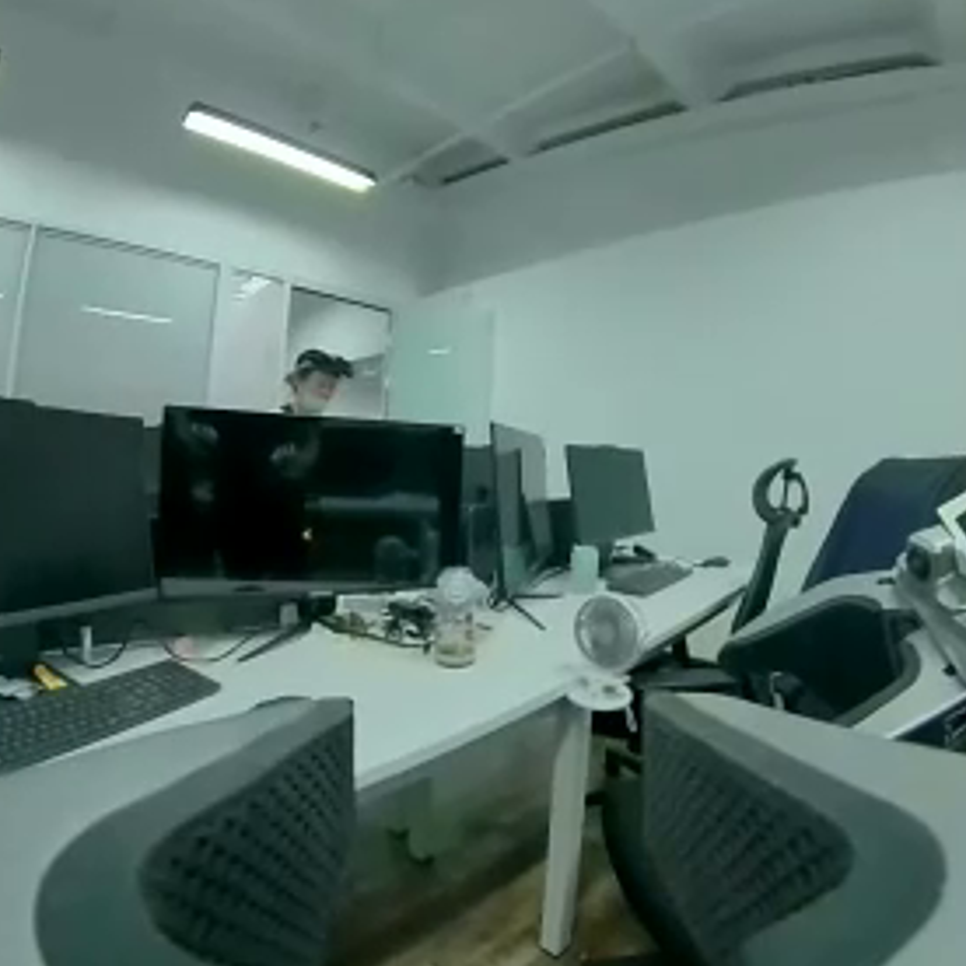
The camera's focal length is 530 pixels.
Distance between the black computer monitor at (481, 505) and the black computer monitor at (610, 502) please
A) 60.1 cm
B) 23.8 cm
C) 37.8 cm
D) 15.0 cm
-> A) 60.1 cm
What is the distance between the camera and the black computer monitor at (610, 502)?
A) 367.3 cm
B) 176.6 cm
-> B) 176.6 cm
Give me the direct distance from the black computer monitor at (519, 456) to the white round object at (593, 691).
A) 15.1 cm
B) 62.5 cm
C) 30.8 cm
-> B) 62.5 cm
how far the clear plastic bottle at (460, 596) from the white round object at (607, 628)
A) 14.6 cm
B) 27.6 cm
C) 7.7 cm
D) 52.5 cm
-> B) 27.6 cm
